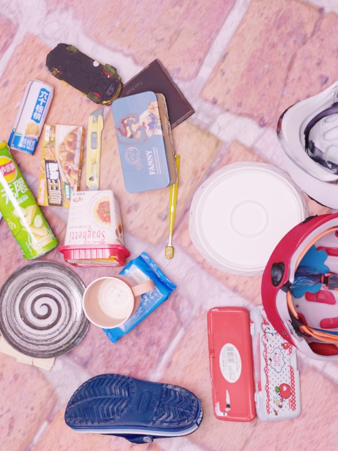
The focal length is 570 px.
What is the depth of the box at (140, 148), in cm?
101.5
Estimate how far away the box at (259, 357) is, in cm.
99.7
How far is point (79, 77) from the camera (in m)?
1.04
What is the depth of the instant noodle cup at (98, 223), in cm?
102.6
